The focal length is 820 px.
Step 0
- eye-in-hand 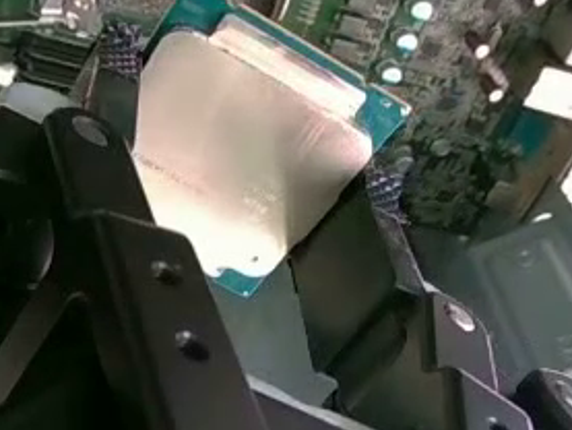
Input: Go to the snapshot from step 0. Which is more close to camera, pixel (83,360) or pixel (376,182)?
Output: Pixel (83,360), by the look of it.
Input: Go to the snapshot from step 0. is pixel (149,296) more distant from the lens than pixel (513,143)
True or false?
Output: False.
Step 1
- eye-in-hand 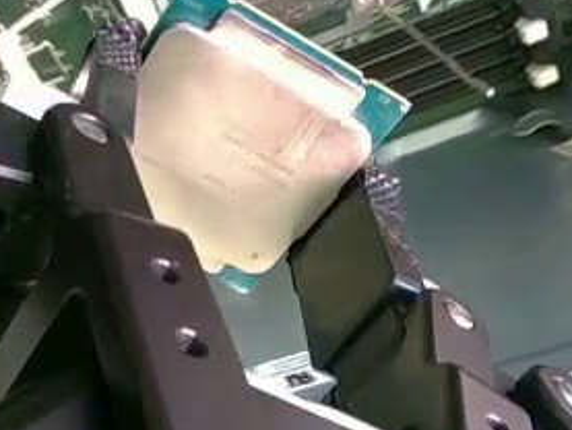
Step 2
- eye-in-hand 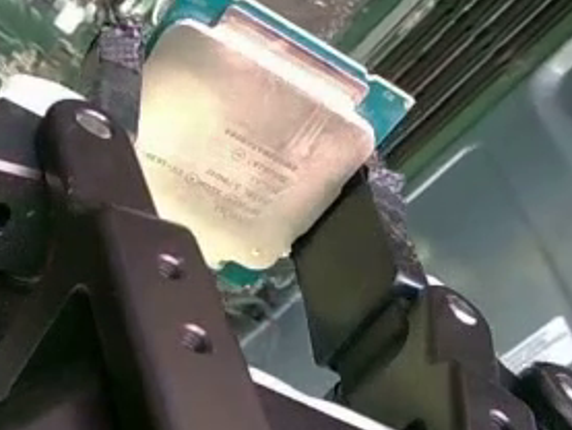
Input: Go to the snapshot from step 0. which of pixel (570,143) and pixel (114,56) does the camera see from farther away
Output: Pixel (570,143) is the more distant one.
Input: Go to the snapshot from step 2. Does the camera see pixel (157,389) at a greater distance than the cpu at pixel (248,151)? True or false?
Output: False.
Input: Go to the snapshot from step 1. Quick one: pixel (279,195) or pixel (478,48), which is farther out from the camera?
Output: Pixel (478,48) lies farther out.
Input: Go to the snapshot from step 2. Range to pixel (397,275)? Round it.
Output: Roughly 0.13 metres from the viewpoint.
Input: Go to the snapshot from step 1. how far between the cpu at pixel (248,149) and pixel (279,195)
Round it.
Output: Best guess: 0.01 metres.
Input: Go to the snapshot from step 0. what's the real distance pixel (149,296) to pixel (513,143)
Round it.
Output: It comes to 0.31 metres.
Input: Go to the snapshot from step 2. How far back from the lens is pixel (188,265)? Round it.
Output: Its depth is about 0.09 metres.
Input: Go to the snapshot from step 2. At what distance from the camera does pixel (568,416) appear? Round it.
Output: The camera is 0.11 metres from pixel (568,416).
